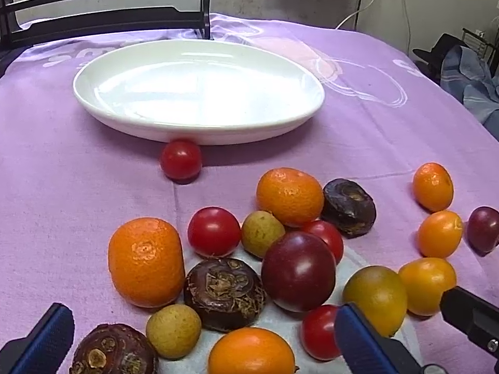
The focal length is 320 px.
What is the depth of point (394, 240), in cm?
20.7
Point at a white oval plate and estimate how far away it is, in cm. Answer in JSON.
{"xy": [212, 93], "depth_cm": 33.1}
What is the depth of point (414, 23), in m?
0.94
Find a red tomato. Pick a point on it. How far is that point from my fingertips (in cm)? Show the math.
Where the fingertips would meet: pixel (202, 301), depth ≈ 13.1 cm
Red tomato: pixel (212, 229), depth ≈ 18.1 cm
Forward = object depth - fingertip depth = 18.1 - 13.1 = 5.0 cm
Right of the fingertips ≈ 0.5 cm
Down from the fingertips ≈ -2.9 cm
Total distance = √(forward² + right² + down²) = √(5.0² + 0.5² + (-2.9)²) = 5.8 cm
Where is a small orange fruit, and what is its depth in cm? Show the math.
Position in the image: (290, 193)
Edge pixels: (259, 181), (320, 211)
Span in pixels = √((320 - 259)² + (211 - 181)²) = 68 px
True span ≈ 4.4 cm
Distance from the camera = focal length · true span / span in pixels = 320 · 4.4 / 68 = 20.7 cm
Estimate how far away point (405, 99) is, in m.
0.37
